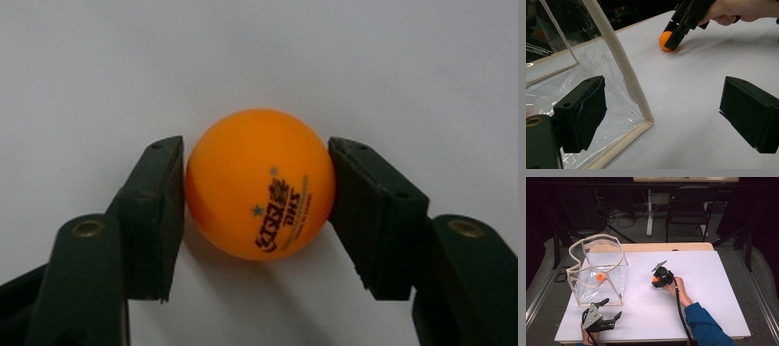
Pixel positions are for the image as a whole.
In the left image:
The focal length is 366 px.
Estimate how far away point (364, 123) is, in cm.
12.7
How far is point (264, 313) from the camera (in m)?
0.106
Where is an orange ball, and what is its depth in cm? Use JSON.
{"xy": [260, 187], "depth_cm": 7.3}
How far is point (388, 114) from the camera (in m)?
0.129
